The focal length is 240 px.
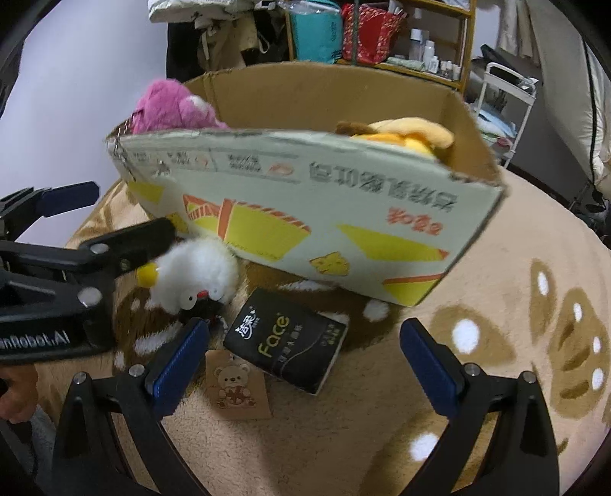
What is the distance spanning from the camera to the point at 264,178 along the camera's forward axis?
97 millimetres

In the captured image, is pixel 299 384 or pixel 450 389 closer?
pixel 450 389

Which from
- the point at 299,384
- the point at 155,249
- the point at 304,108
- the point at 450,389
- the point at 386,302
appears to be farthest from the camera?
the point at 304,108

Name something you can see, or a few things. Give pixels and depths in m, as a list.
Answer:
- black Face tissue pack (286, 343): 0.127 m
- bear-print paper tag (237, 385): 0.131 m
- cardboard box (306, 198): 0.099 m
- yellow plush (412, 134): 0.130 m
- pink plush (168, 107): 0.113 m

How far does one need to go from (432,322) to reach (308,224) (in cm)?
11.3

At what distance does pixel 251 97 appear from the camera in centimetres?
19.8

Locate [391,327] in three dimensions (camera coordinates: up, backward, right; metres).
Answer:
(-0.050, -0.146, 0.059)

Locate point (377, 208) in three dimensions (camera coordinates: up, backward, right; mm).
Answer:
(18, -90, 29)

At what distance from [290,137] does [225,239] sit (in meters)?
0.103

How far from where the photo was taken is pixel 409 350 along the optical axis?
0.094 metres

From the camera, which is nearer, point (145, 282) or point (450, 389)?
point (450, 389)

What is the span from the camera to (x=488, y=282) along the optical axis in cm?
15.7

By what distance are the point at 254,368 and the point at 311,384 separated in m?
0.043

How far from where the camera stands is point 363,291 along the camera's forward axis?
152mm

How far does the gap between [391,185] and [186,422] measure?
18.3 centimetres

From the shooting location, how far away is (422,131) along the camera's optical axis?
127 mm

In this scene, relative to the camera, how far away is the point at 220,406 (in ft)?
0.403

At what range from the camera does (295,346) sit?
0.126 metres
